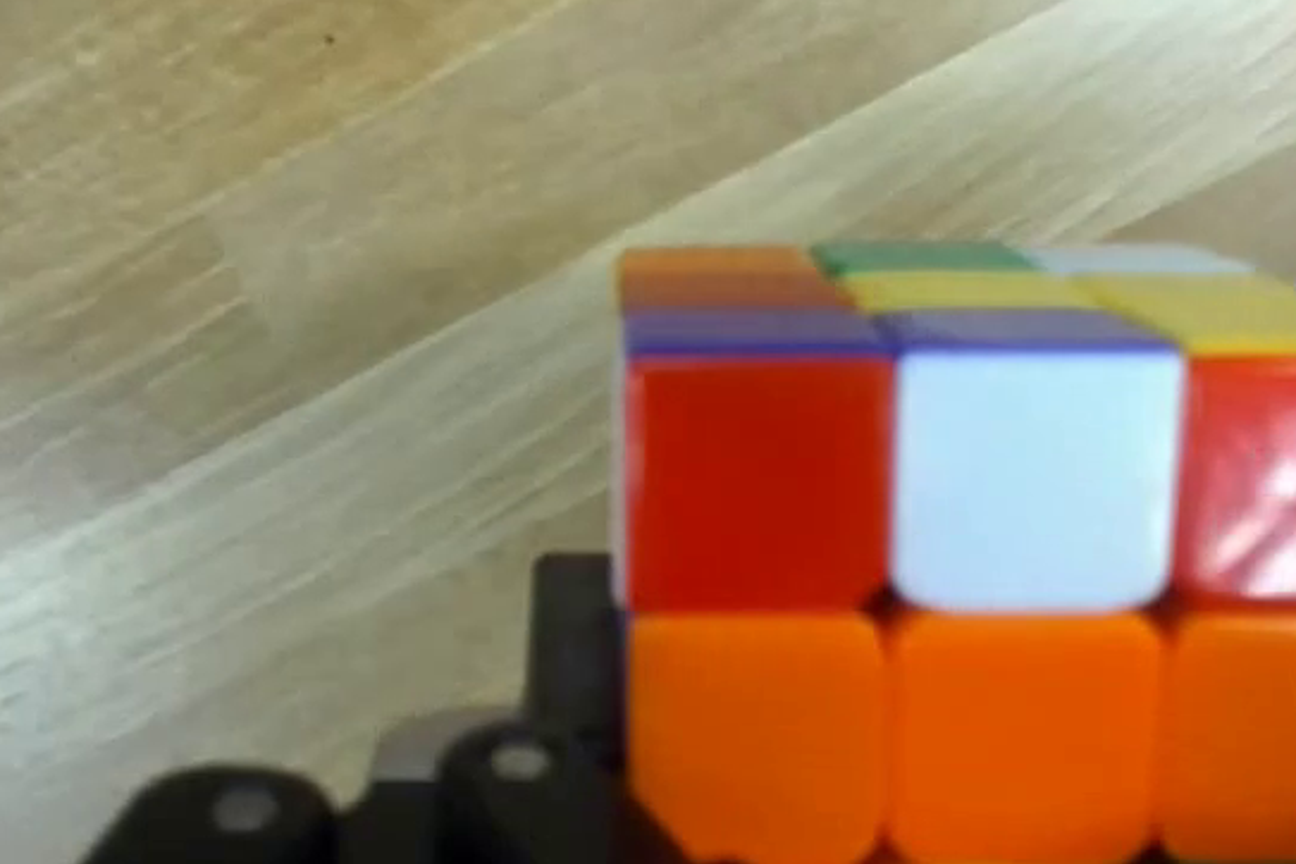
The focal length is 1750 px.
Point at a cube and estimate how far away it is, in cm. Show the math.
Pixel: (1037, 387)
Endpoints: (891, 461), (1177, 461)
Size in the image = 1177 − 891 = 286 px
Real size ≈ 2.1 cm
Depth = focal length × real size / size in the image = 1750 × 2.1 / 286 = 12.8 cm
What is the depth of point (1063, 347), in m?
0.129
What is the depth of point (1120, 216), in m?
0.210
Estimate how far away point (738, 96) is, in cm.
21.1
